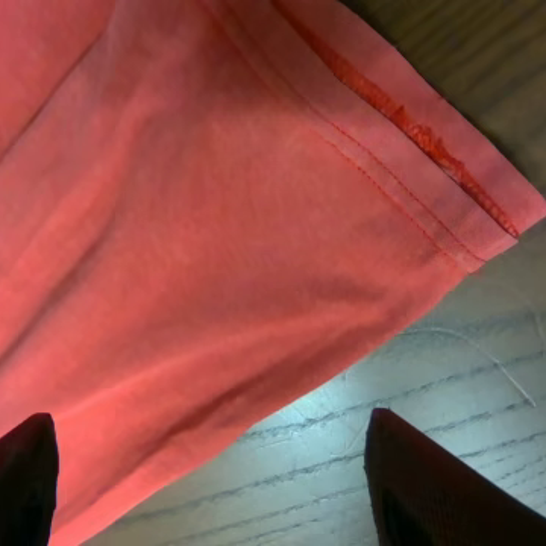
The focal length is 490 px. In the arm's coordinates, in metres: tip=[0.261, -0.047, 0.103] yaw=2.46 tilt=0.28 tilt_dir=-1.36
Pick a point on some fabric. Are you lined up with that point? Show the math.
Fabric: at (99, 211)
Spot straight below the gripper: (270, 285)
Error right in the picture ≈ -0.075 m
Error up in the picture ≈ 0.028 m
Picture right, in the arm's axes = (cos(yaw), sin(yaw)) = (cos(2.46), sin(2.46)) = (-0.777, 0.630)
Picture up, in the arm's axes = (-sin(yaw), cos(yaw)) = (-0.630, -0.777)
Move = error right * picture right + error up * picture up = -0.075 * (-0.777, 0.630) + 0.028 * (-0.630, -0.777) = (0.041, -0.069) m
New position = tip + move = (0.261, -0.047) + (0.041, -0.069) = (0.302, -0.116) m
Distance to move = sqrt(0.041^2 + (-0.069)^2) = 0.080 m
Lined up (within 0.02 m)? 0.080 >= 0.02, so no
